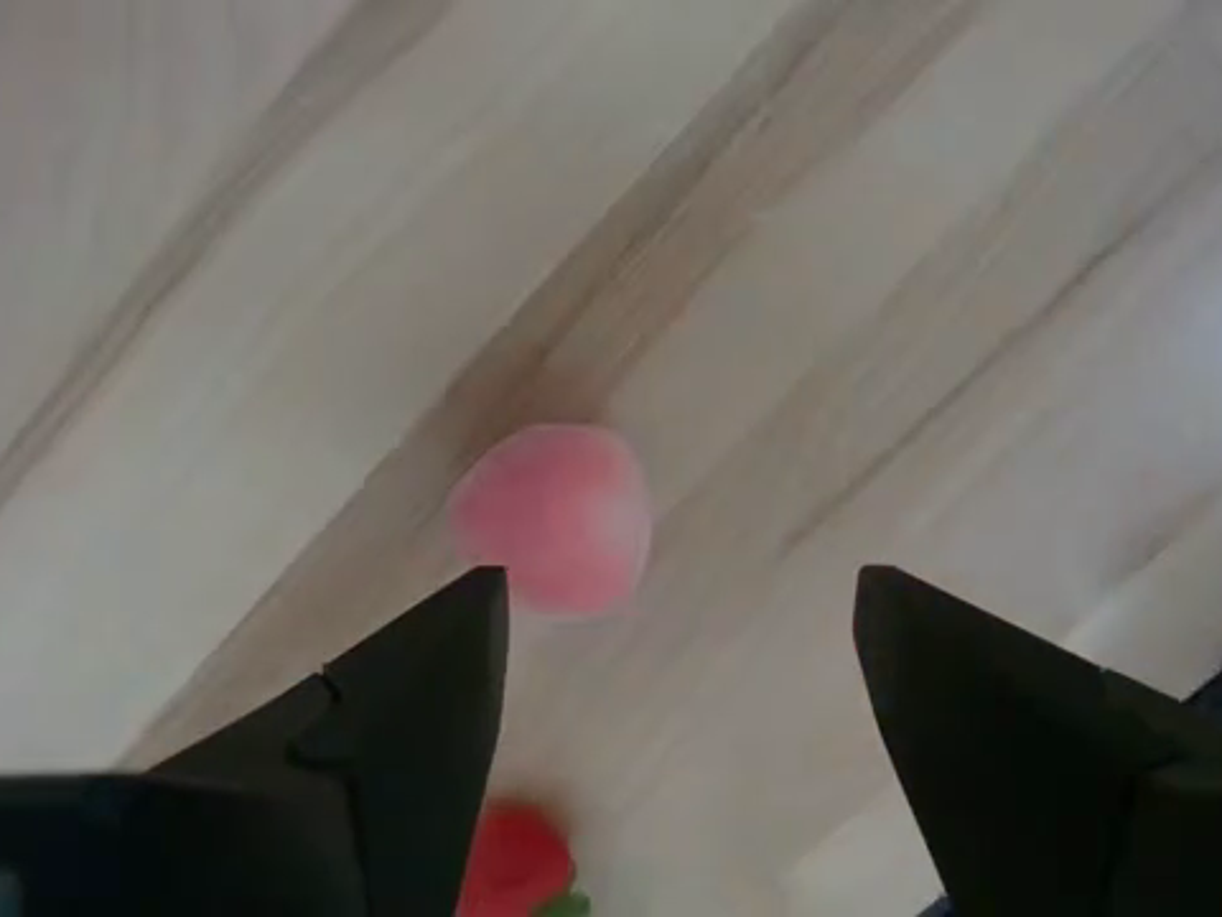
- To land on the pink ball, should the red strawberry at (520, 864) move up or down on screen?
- Up.
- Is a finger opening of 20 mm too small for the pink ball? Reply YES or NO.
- YES.
